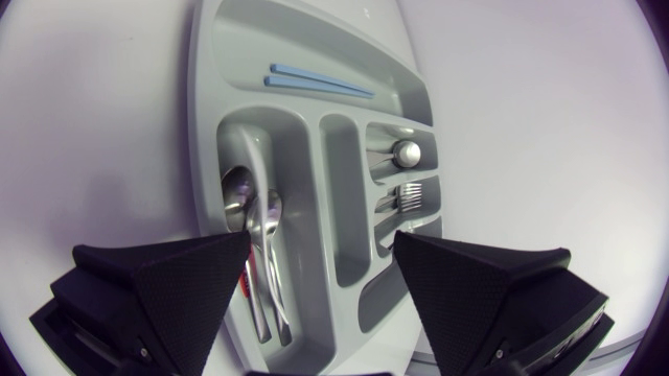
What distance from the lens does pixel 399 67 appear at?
0.27 meters

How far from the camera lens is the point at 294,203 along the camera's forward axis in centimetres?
15.2

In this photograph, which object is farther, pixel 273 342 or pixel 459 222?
pixel 459 222

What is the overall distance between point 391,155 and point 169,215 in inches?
10.37

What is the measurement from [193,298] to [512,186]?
64.3 cm

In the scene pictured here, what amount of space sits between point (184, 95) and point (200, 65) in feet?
0.11

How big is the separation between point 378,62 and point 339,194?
16.9 cm

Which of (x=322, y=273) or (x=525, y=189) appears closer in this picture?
(x=322, y=273)

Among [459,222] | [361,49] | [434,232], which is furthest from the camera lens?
[459,222]

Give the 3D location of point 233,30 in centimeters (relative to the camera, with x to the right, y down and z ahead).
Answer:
(-6.6, -10.5, 13.9)

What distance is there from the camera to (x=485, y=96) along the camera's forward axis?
46.2 centimetres

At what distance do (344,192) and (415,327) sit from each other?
1.482 feet

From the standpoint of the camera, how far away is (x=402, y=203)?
332 mm

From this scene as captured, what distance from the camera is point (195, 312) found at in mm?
55

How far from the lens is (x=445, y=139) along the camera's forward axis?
1.808 feet

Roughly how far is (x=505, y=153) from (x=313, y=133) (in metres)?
0.55

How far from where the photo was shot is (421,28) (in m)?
0.52

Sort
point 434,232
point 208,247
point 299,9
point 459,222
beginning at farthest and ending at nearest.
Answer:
1. point 459,222
2. point 434,232
3. point 299,9
4. point 208,247

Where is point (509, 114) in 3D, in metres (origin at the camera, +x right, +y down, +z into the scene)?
(0.445, -0.149, 0.432)

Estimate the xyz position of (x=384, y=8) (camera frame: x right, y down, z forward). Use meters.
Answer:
(0.131, -0.370, 0.419)

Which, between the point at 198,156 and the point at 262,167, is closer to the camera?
the point at 198,156

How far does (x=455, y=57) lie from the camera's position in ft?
1.60

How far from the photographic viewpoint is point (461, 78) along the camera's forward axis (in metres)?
0.49
